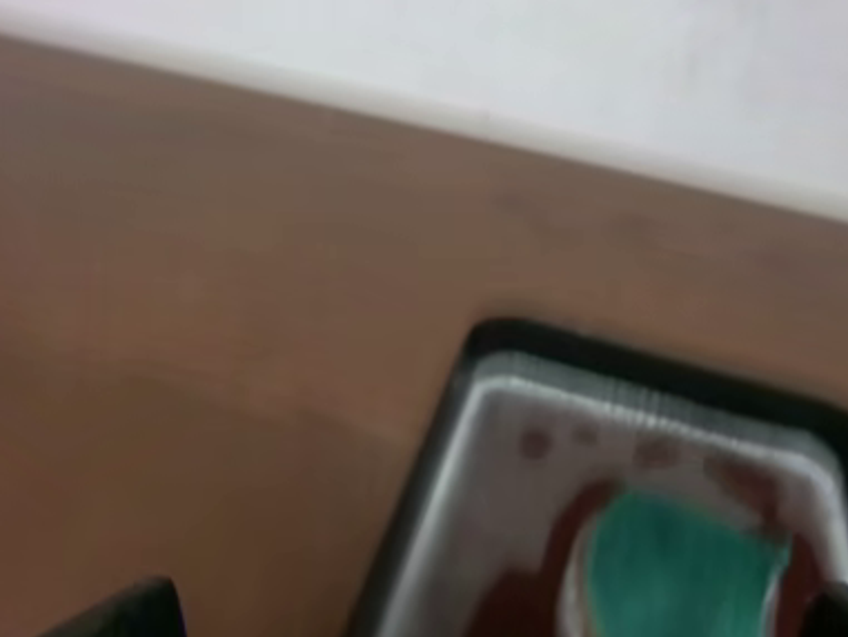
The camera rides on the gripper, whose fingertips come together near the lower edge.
Give the distance from the end effector fingertips to the sponge located at (682, 615). Answer in centimetres. Digits only.
Answer: 18.4
